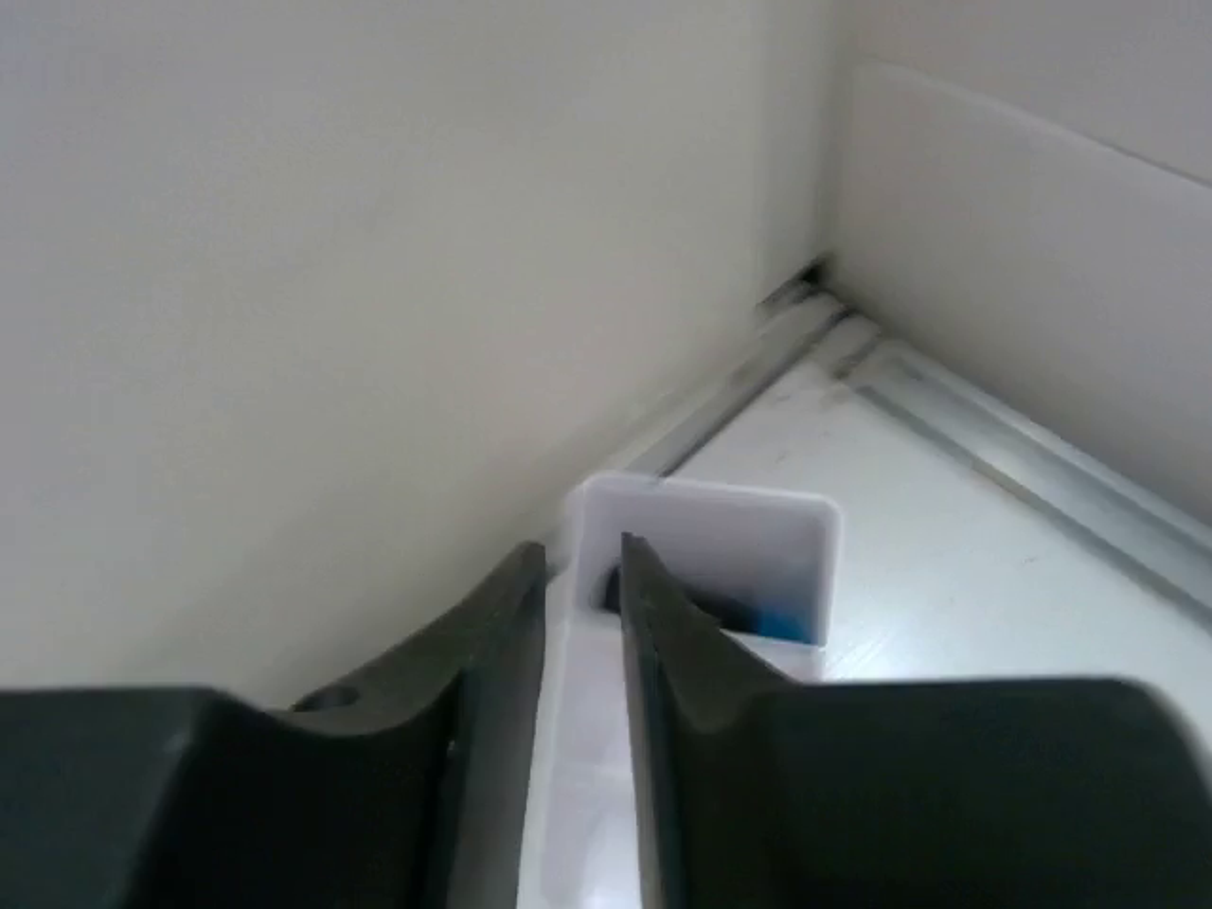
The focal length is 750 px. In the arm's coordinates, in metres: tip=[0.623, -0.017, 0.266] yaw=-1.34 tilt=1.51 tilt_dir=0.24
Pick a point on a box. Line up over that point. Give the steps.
Box: pixel (711, 540)
Spot straight below the gripper: (684, 804)
Offset right in the picture: about 0.024 m
Offset up in the picture: about 0.080 m
Picture right, in the arm's axes = (cos(yaw), sin(yaw)) = (cos(-1.34), sin(-1.34)) = (0.229, -0.973)
Picture up, in the arm's axes = (-sin(yaw), cos(yaw)) = (0.973, 0.229)
Move = offset right * picture right + offset up * picture up = 0.024 * (0.229, -0.973) + 0.080 * (0.973, 0.229) = (0.083, -0.005) m
Goal = tip + move = (0.623, -0.017) + (0.083, -0.005) = (0.706, -0.022) m
Distance to move = sqrt(0.083^2 + (-0.005)^2) = 0.083 m
Already lined up (within 0.02 m)? 0.083 >= 0.02, so no
